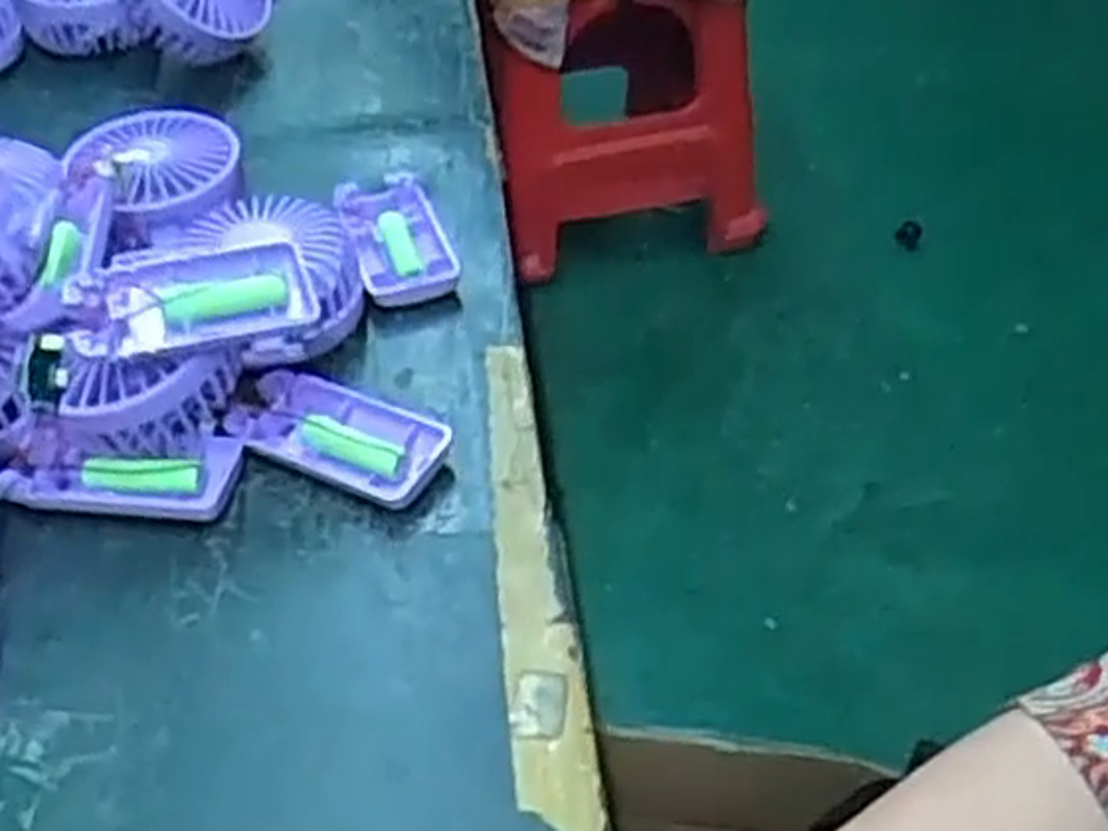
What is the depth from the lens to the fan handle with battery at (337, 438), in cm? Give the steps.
Edge pixels: (236, 405), (427, 486)
Actual size parallel to the image plane ≈ 8.7 cm
Size in the image = √((427 - 236)² + (486 - 405)²) = 207 px
Focal length ≈ 1350 px
Depth = focal length × actual size / size in the image = 1350 × 8.7 / 207 = 56.7 cm
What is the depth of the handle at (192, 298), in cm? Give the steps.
Edge pixels: (68, 332), (318, 297)
Actual size parallel to the image plane ≈ 10.0 cm
Size in the image = √((318 - 68)² + (332 - 297)²) = 252 px
Depth = focal length × actual size / size in the image = 1350 × 10.0 / 252 = 53.6 cm
